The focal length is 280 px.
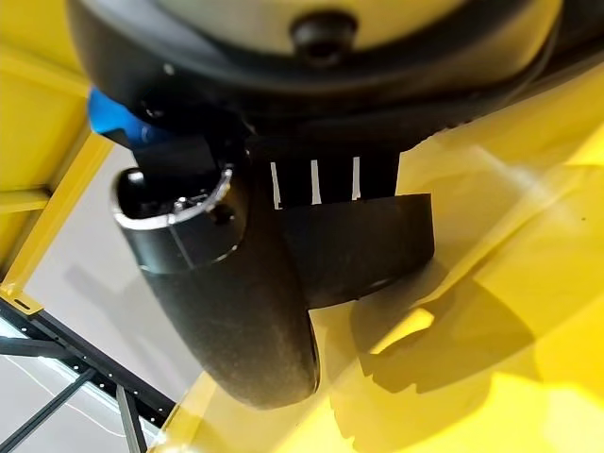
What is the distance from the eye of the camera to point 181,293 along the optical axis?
0.056m

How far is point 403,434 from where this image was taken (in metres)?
0.083

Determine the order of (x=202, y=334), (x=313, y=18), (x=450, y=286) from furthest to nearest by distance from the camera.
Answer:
(x=450, y=286) > (x=202, y=334) > (x=313, y=18)

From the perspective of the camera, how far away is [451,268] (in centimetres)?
10.9

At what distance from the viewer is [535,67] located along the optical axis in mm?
53

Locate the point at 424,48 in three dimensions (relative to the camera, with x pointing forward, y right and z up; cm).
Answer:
(4.3, 1.8, 2.8)

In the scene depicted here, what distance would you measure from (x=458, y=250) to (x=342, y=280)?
5.5cm

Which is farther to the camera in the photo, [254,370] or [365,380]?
[365,380]

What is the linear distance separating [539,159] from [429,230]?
53 mm

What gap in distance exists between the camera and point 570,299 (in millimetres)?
73

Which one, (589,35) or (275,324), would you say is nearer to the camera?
(275,324)

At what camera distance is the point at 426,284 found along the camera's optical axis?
0.113m

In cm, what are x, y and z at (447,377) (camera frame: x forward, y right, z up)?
(8.3, 4.3, -4.2)

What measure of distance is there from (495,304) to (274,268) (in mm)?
72

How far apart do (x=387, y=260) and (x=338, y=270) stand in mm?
21

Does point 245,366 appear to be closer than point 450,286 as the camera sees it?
Yes

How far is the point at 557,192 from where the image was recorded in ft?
0.314

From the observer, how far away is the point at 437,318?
99 millimetres

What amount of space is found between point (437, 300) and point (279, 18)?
100 millimetres

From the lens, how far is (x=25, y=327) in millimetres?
520

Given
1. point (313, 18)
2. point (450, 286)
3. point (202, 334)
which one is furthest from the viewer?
point (450, 286)

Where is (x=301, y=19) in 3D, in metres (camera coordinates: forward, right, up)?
(0.040, 0.000, 0.031)
